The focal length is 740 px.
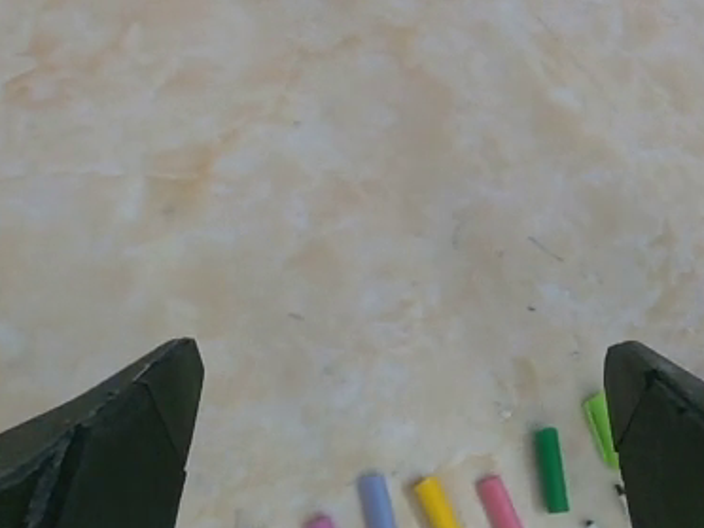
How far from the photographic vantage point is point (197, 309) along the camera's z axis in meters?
0.363

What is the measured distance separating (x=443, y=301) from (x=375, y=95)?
12.9cm

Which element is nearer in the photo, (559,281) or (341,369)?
(341,369)

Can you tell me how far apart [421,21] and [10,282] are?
0.279 m

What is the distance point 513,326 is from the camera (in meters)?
0.402

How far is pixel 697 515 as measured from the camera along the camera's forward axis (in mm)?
99

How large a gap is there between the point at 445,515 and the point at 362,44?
270 millimetres

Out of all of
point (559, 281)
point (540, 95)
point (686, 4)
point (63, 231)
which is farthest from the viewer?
point (686, 4)

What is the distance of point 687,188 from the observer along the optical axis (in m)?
0.469

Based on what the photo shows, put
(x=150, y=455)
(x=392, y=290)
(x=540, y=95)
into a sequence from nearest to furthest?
(x=150, y=455) → (x=392, y=290) → (x=540, y=95)

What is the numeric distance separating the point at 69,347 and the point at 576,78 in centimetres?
34.5

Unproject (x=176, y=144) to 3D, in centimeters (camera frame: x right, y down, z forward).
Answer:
(-9.0, -6.2, 39.0)

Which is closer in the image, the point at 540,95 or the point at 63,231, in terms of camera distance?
the point at 63,231

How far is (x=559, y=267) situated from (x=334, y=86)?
167 mm

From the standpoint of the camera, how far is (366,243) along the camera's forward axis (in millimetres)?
398

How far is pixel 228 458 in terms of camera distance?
0.342m

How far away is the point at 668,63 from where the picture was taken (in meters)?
0.504

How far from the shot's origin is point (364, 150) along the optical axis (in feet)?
1.369

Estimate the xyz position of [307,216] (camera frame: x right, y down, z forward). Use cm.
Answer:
(-2.3, -2.5, 39.4)

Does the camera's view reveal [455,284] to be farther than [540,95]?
No

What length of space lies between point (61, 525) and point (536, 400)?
0.330 meters

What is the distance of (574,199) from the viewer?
44.2 centimetres

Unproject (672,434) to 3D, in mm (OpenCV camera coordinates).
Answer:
(48, 26, 108)
